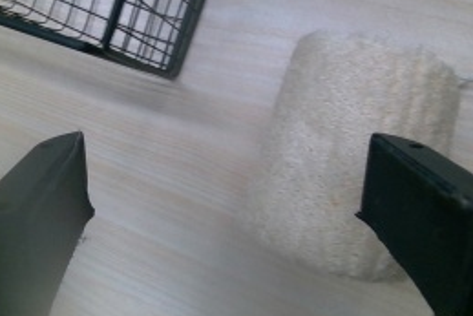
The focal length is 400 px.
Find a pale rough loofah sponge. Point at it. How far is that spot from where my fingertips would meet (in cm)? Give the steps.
Where the fingertips would meet: pixel (220, 154), depth ≈ 11.2 cm
Pale rough loofah sponge: pixel (362, 86), depth ≈ 12.6 cm
Ahead = object depth - fingertip depth = 12.6 - 11.2 = 1.4 cm
Right of the fingertips ≈ 4.6 cm
Down from the fingertips ≈ -2.1 cm
Total distance = √(ahead² + right² + down²) = √(1.4² + 4.6² + (-2.1)²) = 5.2 cm
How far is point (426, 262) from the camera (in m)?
0.075
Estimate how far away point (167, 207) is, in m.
0.206
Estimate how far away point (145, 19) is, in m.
0.210
